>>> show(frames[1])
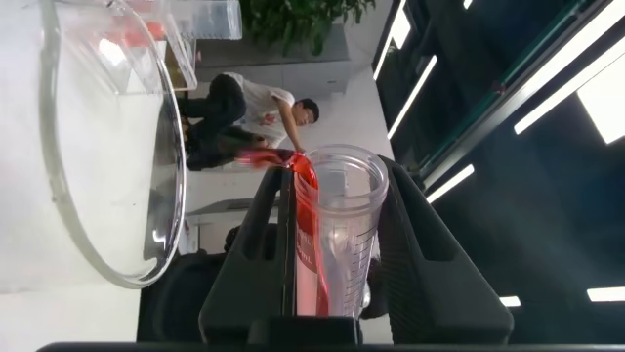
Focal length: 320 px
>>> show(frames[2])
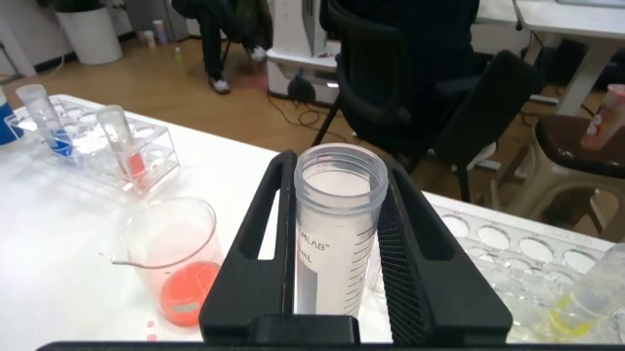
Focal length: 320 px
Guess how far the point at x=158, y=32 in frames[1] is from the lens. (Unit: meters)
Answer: Around 0.25 m
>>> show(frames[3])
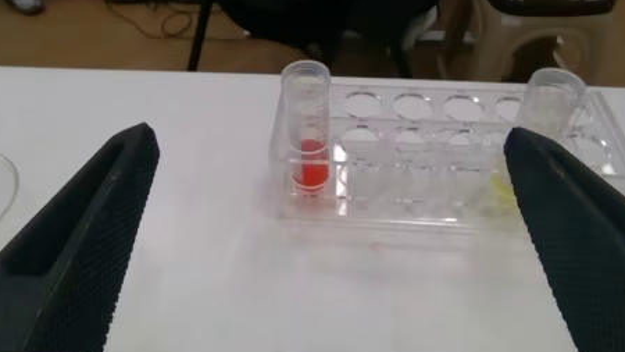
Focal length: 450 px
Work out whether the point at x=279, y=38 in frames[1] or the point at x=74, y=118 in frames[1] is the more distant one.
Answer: The point at x=279, y=38 in frames[1]
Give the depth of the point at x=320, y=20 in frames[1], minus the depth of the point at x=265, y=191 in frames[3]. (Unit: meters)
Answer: 2.38 m
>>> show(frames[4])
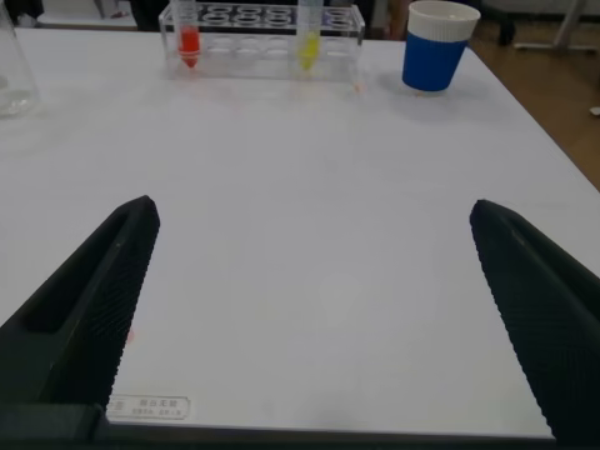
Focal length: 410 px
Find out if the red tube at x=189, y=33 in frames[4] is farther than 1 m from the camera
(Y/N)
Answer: N
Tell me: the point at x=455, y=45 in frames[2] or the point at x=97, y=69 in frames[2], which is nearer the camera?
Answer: The point at x=455, y=45 in frames[2]
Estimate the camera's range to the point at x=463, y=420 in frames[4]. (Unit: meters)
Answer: Around 0.21 m
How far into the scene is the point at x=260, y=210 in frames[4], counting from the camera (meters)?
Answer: Around 0.33 m
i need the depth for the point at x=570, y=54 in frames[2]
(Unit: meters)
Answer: Around 2.27 m
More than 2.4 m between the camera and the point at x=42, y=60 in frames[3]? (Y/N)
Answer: N
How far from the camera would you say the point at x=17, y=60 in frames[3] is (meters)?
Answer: Around 1.72 m
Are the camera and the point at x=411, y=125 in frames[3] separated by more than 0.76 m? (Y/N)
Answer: N
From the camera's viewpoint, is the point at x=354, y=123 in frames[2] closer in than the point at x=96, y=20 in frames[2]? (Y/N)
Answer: Y
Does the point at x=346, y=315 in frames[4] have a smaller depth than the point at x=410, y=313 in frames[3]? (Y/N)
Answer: Y
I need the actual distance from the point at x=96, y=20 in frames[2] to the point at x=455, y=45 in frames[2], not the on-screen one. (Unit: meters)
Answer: Around 2.82 m
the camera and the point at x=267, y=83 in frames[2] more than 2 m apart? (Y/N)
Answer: Y
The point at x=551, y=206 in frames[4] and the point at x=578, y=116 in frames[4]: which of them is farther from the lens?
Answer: The point at x=578, y=116 in frames[4]
